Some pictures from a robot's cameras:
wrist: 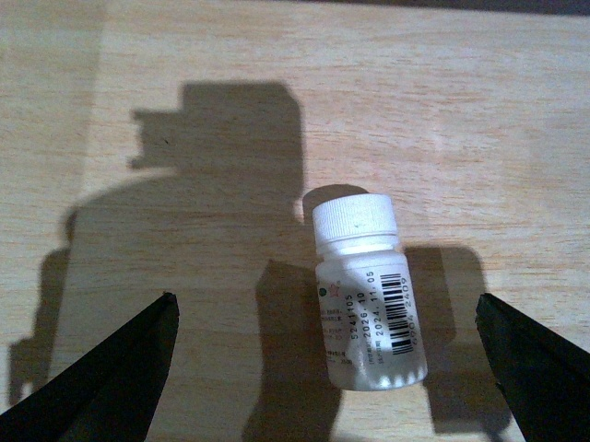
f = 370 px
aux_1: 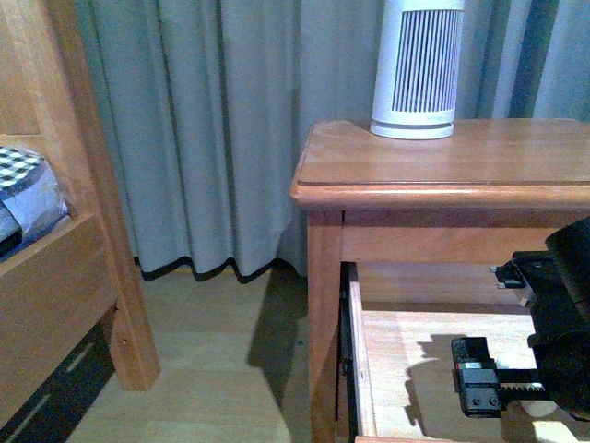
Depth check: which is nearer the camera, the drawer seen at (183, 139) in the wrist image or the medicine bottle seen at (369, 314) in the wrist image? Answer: medicine bottle
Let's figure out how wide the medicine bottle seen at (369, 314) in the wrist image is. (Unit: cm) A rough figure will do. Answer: 3
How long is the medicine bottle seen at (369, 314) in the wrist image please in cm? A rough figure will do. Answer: 6
